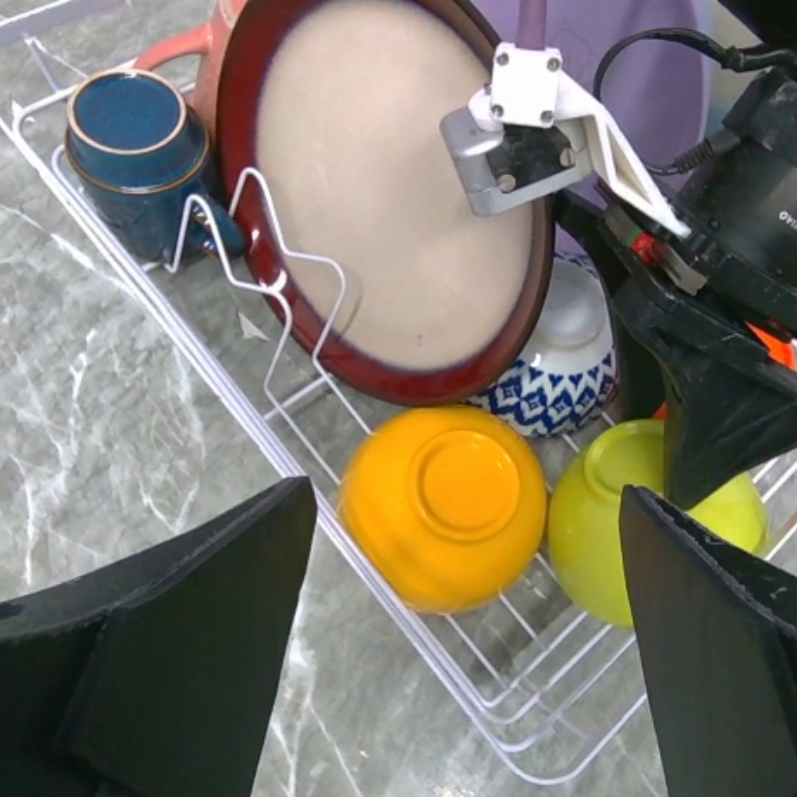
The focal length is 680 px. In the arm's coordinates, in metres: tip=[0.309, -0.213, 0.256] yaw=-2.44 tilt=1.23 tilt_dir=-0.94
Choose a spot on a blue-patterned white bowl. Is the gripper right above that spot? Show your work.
Blue-patterned white bowl: pixel (564, 363)
Where the gripper would land: (403, 585)
Error right in the image ~ 0.077 m
Error up in the image ~ 0.116 m
Image right, in the arm's axes = (cos(yaw), sin(yaw)) = (cos(-2.44), sin(-2.44)) = (-0.764, -0.645)
Image up, in the arm's axes = (-sin(yaw), cos(yaw)) = (0.645, -0.764)
Move = error right * image right + error up * image up = 0.077 * (-0.764, -0.645) + 0.116 * (0.645, -0.764) = (0.016, -0.138) m
Goal = tip + move = (0.309, -0.213) + (0.016, -0.138) = (0.325, -0.351) m
Length of the move = sqrt(0.016**2 + (-0.138)**2) = 0.139 m
Lined up (within 0.02 m)? 0.139 >= 0.02, so no
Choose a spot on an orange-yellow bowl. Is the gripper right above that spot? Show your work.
Orange-yellow bowl: pixel (446, 505)
Where the gripper would land: (403, 585)
Error right in the image ~ 0.016 m
Error up in the image ~ 0.034 m
Image right, in the arm's axes = (cos(yaw), sin(yaw)) = (cos(-2.44), sin(-2.44)) = (-0.764, -0.645)
Image up, in the arm's axes = (-sin(yaw), cos(yaw)) = (0.645, -0.764)
Move = error right * image right + error up * image up = 0.016 * (-0.764, -0.645) + 0.034 * (0.645, -0.764) = (0.010, -0.036) m
Goal = tip + move = (0.309, -0.213) + (0.010, -0.036) = (0.319, -0.249) m
Length of the move = sqrt(0.010**2 + (-0.036)**2) = 0.037 m
Lined up (within 0.02 m)? 0.037 >= 0.02, so no
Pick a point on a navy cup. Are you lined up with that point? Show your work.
Navy cup: pixel (128, 135)
Where the gripper would land: (403, 585)
Error right in the image ~ -0.141 m
Error up in the image ~ 0.188 m
Image right, in the arm's axes = (cos(yaw), sin(yaw)) = (cos(-2.44), sin(-2.44)) = (-0.764, -0.645)
Image up, in the arm's axes = (-sin(yaw), cos(yaw)) = (0.645, -0.764)
Move = error right * image right + error up * image up = -0.141 * (-0.764, -0.645) + 0.188 * (0.645, -0.764) = (0.229, -0.053) m
Goal = tip + move = (0.309, -0.213) + (0.229, -0.053) = (0.538, -0.266) m
Length of the move = sqrt(0.229**2 + (-0.053)**2) = 0.235 m
Lined up (within 0.02 m)? 0.235 >= 0.02, so no
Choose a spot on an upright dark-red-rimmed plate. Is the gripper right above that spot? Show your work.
Upright dark-red-rimmed plate: pixel (389, 189)
Where the gripper would land: (403, 585)
Error right in the image ~ -0.021 m
Error up in the image ~ 0.171 m
Image right, in the arm's axes = (cos(yaw), sin(yaw)) = (cos(-2.44), sin(-2.44)) = (-0.764, -0.645)
Image up, in the arm's axes = (-sin(yaw), cos(yaw)) = (0.645, -0.764)
Move = error right * image right + error up * image up = -0.021 * (-0.764, -0.645) + 0.171 * (0.645, -0.764) = (0.126, -0.117) m
Goal = tip + move = (0.309, -0.213) + (0.126, -0.117) = (0.435, -0.330) m
Length of the move = sqrt(0.126**2 + (-0.117)**2) = 0.172 m
Lined up (within 0.02 m)? 0.172 >= 0.02, so no
